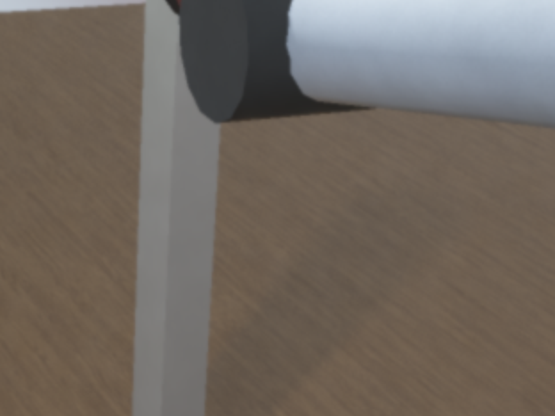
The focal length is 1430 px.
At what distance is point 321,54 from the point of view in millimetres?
465

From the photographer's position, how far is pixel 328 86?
0.473 metres

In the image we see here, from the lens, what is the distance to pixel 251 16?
1.548ft

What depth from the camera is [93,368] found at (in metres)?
2.606

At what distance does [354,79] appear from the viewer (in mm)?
457
